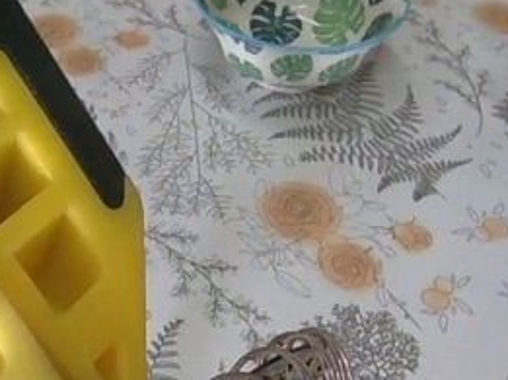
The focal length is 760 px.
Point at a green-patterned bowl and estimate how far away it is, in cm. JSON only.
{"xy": [298, 6], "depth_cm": 48.6}
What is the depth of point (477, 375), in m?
0.33
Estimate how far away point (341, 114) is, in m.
0.44
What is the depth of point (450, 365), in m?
0.33
